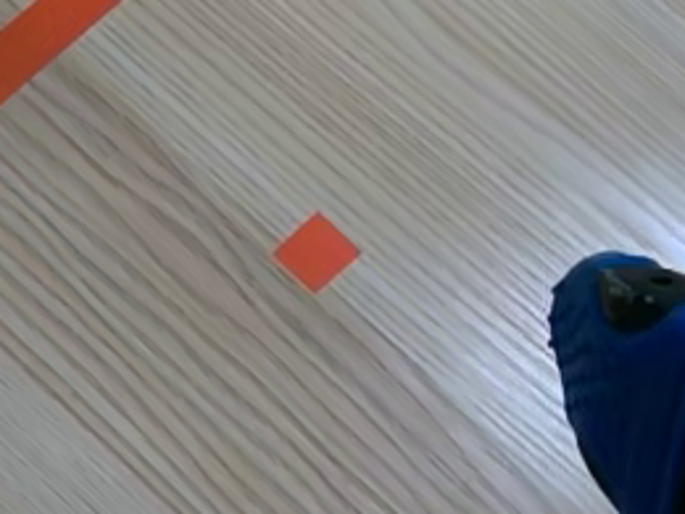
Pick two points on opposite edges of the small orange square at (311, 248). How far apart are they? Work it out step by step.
Actual size ≈ 2.0 cm
Opposite edges: (295, 231), (339, 276)
Apparent size = √((339 - 295)² + (276 - 231)²) = 63 px
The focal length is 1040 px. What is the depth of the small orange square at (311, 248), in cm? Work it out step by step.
Depth = focal length · actual size / apparent size = 1040 · 2.0 / 63 = 33.0 cm
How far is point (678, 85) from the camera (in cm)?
34.9
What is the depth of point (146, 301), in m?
0.315
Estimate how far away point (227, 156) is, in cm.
33.0
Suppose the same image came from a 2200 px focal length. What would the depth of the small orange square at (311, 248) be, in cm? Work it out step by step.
Depth = focal length · actual size / apparent size = 2200 · 2.0 / 63 = 69.8 cm
